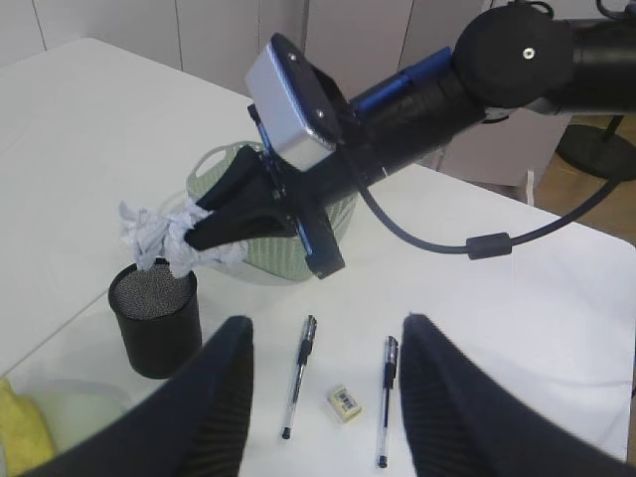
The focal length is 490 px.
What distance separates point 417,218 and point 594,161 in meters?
1.761

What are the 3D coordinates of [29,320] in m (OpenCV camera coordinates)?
(-0.331, 0.113, 0.564)

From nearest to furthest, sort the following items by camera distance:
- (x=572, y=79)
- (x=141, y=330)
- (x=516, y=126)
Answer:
(x=572, y=79)
(x=141, y=330)
(x=516, y=126)

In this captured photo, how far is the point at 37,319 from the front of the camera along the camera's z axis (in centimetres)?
56.6

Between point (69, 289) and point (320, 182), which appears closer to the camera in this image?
point (320, 182)

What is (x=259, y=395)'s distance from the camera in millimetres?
524

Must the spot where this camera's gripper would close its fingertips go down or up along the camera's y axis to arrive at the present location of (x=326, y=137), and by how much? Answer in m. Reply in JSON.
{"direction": "up", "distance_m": 0.086}

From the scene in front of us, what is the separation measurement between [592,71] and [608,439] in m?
0.407

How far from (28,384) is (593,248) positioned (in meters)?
0.769

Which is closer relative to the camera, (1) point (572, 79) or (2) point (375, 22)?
(1) point (572, 79)

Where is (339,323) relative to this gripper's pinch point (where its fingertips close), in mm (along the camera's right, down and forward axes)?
(23, 93, 481)

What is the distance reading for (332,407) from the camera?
520mm

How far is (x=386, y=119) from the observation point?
34.5cm

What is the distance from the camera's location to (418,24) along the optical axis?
1870mm

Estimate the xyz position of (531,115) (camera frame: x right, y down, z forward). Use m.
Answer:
(0.759, -0.381, 1.762)

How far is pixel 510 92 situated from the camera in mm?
322

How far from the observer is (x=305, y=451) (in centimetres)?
48.4

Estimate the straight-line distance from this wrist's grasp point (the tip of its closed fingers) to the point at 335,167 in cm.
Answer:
22.9

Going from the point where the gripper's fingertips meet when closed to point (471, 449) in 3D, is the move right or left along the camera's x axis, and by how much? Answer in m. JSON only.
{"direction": "right", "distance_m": 0.020}

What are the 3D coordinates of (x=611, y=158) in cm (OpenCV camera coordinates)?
(129.8, -28.2, 218.8)

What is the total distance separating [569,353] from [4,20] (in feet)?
3.677

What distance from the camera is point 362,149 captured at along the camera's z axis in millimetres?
342

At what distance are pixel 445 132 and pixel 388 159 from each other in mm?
45

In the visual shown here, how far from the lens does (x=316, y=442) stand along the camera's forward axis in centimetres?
49.2

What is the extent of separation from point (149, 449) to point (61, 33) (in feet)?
3.976

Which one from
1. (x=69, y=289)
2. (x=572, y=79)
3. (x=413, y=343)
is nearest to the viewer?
(x=413, y=343)

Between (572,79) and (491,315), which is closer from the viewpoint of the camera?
(572,79)
